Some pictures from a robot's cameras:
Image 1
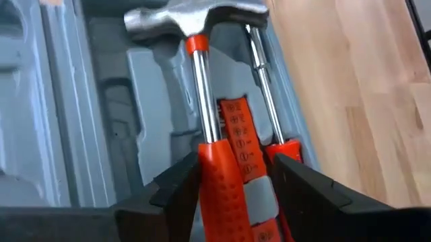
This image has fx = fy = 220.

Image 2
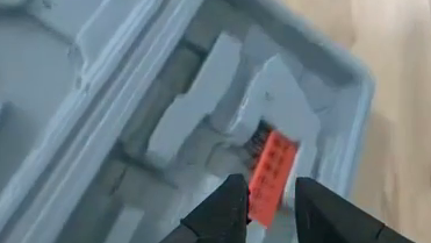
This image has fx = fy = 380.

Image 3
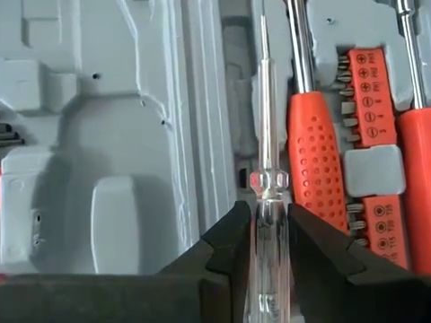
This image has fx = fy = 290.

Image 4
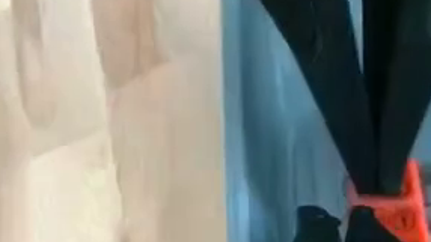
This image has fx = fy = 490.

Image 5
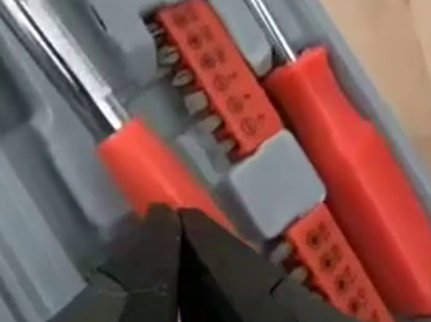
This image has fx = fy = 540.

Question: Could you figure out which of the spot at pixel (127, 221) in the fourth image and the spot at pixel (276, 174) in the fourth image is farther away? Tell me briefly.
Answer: That would be the spot at pixel (127, 221) in the fourth image.

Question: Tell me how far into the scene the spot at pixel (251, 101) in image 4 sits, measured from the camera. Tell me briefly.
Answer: 164 millimeters or so.

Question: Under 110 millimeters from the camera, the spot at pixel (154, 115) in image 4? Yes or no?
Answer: no

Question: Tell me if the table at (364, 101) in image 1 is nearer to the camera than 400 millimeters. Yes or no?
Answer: yes

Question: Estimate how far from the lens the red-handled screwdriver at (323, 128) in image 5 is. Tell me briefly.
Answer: Maybe 157 millimeters.

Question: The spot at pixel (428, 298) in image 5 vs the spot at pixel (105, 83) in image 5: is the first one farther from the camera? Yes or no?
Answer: yes

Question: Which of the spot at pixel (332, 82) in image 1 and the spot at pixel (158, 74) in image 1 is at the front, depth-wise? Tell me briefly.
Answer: Looks like the spot at pixel (158, 74) in image 1.

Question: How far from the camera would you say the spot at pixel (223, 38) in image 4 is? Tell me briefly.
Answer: It's about 180 millimeters away.

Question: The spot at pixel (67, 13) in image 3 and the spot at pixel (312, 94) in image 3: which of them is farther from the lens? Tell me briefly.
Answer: My answer is the spot at pixel (67, 13) in image 3.

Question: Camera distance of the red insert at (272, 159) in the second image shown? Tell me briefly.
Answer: Around 189 millimeters.

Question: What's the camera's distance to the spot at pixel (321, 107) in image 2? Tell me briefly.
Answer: I'd estimate 229 millimeters.

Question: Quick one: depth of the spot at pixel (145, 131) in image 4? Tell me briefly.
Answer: Roughly 186 millimeters.

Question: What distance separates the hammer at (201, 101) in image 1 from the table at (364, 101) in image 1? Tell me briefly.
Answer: They're about 178 millimeters apart.

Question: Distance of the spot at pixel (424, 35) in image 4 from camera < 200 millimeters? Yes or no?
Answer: yes

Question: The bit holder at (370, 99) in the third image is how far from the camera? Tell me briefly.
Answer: It's about 133 millimeters away.

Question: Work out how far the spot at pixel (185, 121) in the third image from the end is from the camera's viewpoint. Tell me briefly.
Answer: 132 millimeters or so.

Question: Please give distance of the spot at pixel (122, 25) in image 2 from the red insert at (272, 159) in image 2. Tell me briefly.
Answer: The distance is about 100 millimeters.

